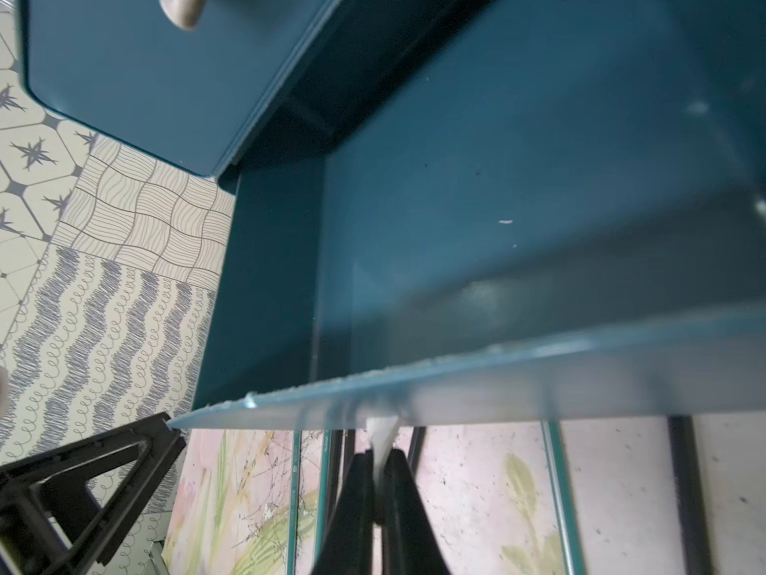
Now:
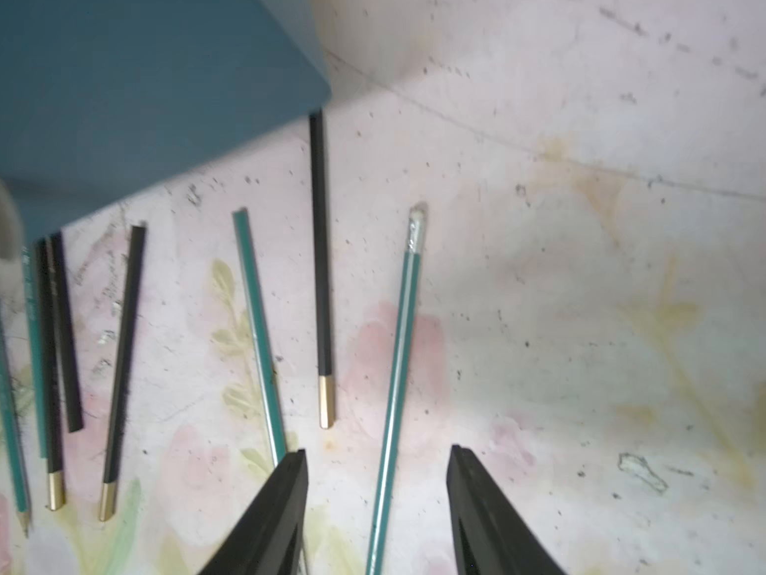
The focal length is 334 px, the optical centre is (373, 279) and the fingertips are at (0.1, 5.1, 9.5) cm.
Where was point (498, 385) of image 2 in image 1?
out of view
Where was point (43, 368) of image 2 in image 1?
[326, 502]
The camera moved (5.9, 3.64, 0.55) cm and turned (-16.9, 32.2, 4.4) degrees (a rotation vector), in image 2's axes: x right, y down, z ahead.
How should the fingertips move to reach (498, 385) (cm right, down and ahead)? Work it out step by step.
Match in image 1: out of view, so can't triangulate
Depth by eye ≈ 14.8 cm
Right of the camera ≈ 5.5 cm
Down from the camera ≈ 4.4 cm
From the fingertips = (right, down, depth) − fingertips = (5.5, 4.4, 14.8) − (0.1, 5.1, 9.5) = (5.4, -0.7, 5.3) cm
Between the fingers? no
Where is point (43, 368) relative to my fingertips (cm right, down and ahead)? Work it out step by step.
Match in image 1: (326, 502)
Lens distortion: small
Corrected for the turn = (326, 502) rotated by (16.9, -32.2, -4.4) degrees = (136, 424)
Disparity in x = 136 − 43 = 93 px
Pixels from centre = 136 − 373 = -237 px
Depth = (focal length × move right − pixels from centre × move ahead) / disparity = (334 × 5.9 − (-237) × 0.55) / 93 = (1970.6 − (-130.35)) / 93 = 2100.95 / 93 = 22.6 cm
Right of the camera ≈ -22.4 cm
Down from the camera ≈ 5.7 cm
From the fingertips = (right, down, depth) − fingertips = (-22.4, 5.7, 22.6) − (0.1, 5.1, 9.5) = (-22.5, 0.6, 13.1) cm
Between the fingers? no
